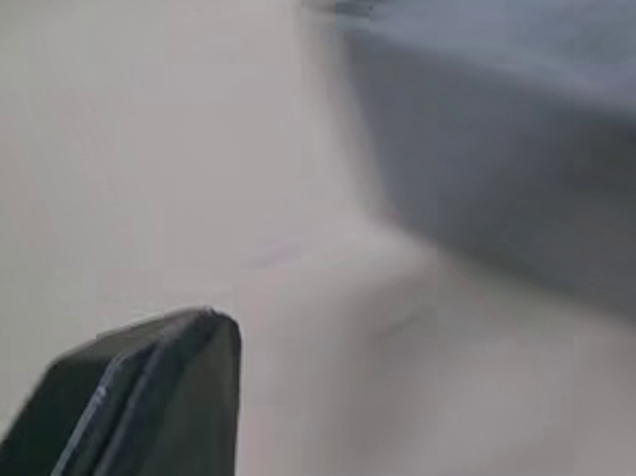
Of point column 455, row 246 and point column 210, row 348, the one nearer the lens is point column 210, row 348.
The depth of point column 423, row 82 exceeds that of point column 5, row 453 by 4.8 cm.
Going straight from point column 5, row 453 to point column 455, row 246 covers 9.6 cm.
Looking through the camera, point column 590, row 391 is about 12.9 cm away.
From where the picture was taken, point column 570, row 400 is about 12.9 cm away.
